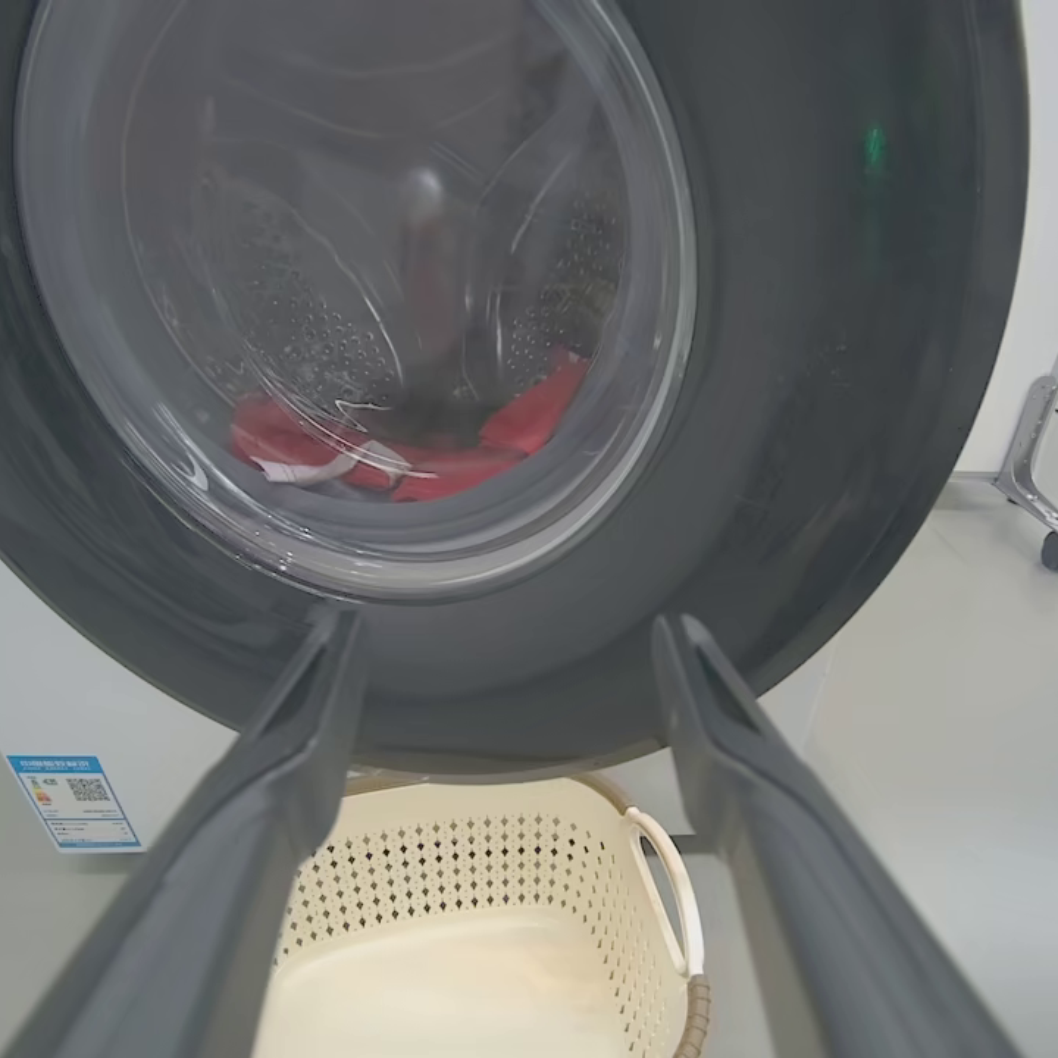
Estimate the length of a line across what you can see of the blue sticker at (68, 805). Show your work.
True span ≈ 5.6 cm
Endpoints: (43, 819), (110, 784)
Span in pixels = √((110 - 43)² + (819 - 784)²) = 76 px
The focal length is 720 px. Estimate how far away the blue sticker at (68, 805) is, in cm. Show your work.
Distance from the camera = focal length · true span / span in pixels = 720 · 5.6 / 76 = 53.1 cm
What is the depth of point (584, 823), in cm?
45.7
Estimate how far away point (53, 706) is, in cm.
48.5
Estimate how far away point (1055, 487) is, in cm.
118.5
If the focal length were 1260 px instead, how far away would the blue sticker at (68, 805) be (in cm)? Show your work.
Distance from the camera = focal length · true span / span in pixels = 1260 · 5.6 / 76 = 92.8 cm
